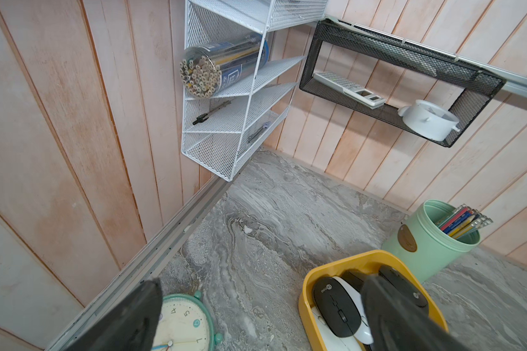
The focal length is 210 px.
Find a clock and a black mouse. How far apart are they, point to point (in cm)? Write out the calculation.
Clock: pixel (186, 327), depth ≈ 33.3 cm
Black mouse: pixel (334, 304), depth ≈ 36.5 cm
Offset in the image plane ≈ 24.3 cm
Depth offset = 36.5 − 33.3 = 3.2 cm
Distance = √(offset in the image plane² + depth offset²) = √(24.3² + 3.2²) = 24.5 cm
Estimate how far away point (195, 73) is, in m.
0.317
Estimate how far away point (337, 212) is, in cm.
59.8
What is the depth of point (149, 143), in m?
0.346
